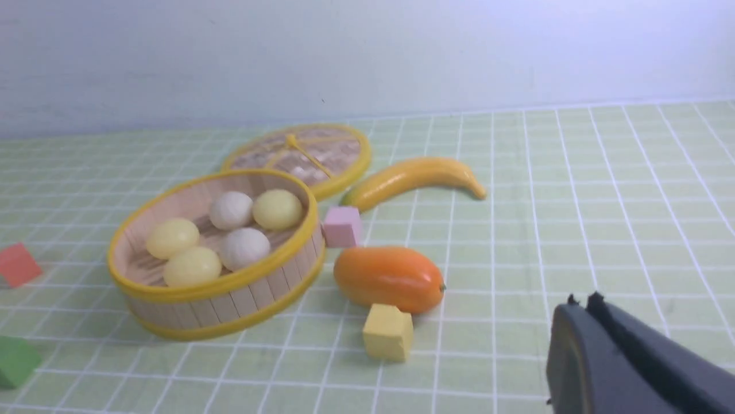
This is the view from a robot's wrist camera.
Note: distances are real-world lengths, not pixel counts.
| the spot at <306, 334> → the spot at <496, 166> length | 34.3 cm. |
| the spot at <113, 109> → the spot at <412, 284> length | 77.7 cm. |
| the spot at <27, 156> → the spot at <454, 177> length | 84.3 cm. |
